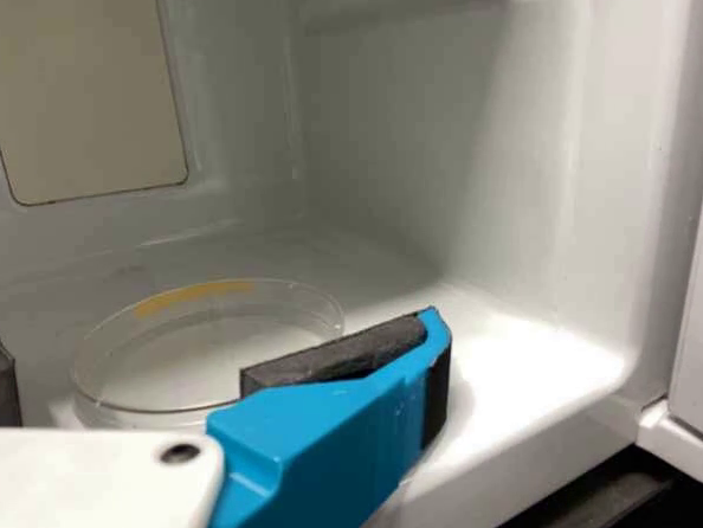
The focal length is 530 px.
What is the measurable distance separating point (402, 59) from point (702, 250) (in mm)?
163

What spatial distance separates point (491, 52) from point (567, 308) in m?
0.105

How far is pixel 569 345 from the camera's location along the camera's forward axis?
0.685ft

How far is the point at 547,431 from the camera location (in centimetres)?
17.9

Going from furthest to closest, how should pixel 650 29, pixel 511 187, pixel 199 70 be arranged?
pixel 199 70, pixel 511 187, pixel 650 29

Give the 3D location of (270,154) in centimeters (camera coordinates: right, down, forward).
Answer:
(-5.8, -7.8, 37.8)

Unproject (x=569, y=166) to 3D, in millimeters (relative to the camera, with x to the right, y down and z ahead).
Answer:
(78, -35, 190)

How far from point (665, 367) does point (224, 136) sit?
290 mm

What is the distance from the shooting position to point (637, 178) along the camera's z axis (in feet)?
0.552

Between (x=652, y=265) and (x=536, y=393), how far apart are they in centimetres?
5.7

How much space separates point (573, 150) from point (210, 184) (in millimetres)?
249

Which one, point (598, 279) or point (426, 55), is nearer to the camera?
point (598, 279)

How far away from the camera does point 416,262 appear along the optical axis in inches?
11.70

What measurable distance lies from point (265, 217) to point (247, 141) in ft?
0.180

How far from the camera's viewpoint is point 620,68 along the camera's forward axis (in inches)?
6.46

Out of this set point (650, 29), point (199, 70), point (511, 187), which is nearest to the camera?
point (650, 29)

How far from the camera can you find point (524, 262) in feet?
0.730

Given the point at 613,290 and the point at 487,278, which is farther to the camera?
the point at 487,278

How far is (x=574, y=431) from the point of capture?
0.185 metres

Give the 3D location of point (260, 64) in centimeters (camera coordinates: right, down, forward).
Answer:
(-6.0, -13.2, 35.4)

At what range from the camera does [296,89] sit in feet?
1.203

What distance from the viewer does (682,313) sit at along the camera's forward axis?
0.181 meters
